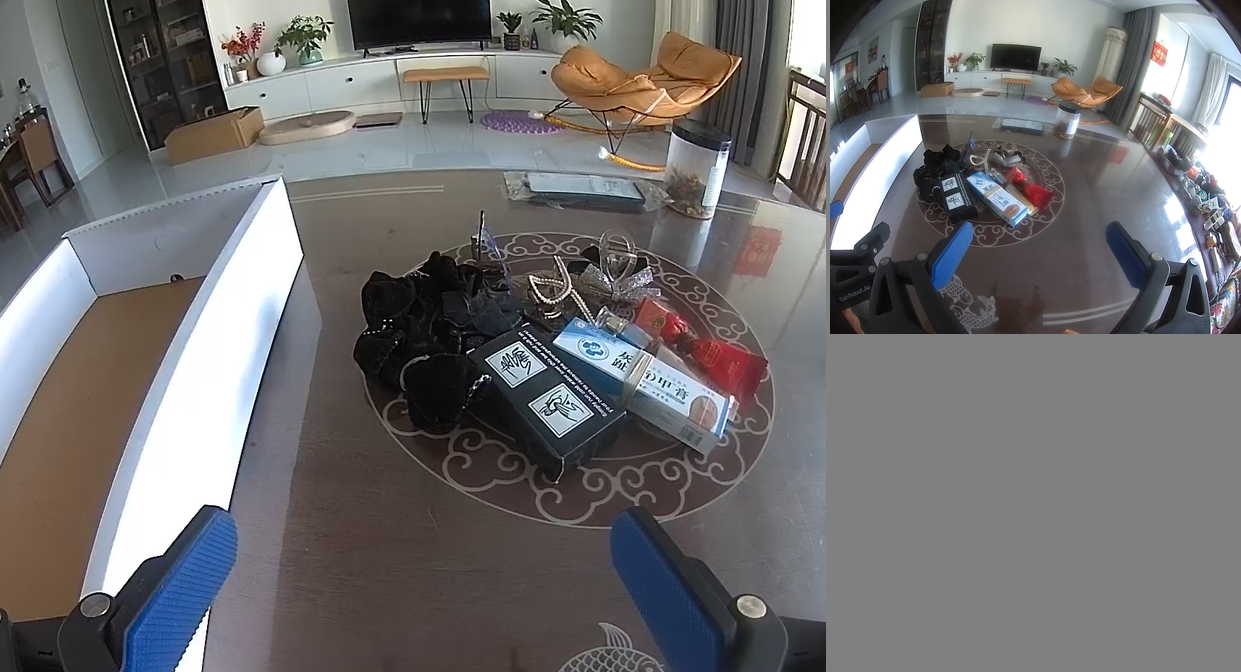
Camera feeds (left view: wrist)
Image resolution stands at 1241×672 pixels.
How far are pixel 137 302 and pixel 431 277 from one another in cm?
36.7

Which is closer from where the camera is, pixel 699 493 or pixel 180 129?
pixel 699 493

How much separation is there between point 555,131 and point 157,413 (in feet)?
8.345

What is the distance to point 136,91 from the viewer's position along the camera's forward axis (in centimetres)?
265.2

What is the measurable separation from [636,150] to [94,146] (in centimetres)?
479.8

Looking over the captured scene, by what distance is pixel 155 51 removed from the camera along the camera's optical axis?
244.3 cm

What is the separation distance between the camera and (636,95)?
1552 mm

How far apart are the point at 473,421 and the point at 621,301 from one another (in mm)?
200

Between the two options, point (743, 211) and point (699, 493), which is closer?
point (699, 493)

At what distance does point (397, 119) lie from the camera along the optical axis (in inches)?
101.63

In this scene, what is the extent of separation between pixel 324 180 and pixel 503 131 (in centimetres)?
196.5

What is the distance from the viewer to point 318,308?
16.75 inches

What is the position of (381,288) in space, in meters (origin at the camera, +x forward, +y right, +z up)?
(0.363, -0.025, 0.039)

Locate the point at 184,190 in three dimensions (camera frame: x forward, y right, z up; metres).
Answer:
(2.323, -1.357, 0.899)

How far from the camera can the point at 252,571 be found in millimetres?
242

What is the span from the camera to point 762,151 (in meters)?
1.822

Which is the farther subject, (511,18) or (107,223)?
(511,18)

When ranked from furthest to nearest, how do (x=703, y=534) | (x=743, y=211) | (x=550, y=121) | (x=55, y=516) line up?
1. (x=550, y=121)
2. (x=743, y=211)
3. (x=55, y=516)
4. (x=703, y=534)

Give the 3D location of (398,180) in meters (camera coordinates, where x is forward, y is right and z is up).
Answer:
(0.630, -0.022, 0.230)

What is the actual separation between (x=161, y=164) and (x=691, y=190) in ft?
11.548

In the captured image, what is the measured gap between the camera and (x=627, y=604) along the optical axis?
203 mm

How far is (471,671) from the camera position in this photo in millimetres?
188

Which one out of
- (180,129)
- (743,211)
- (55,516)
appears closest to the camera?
(55,516)
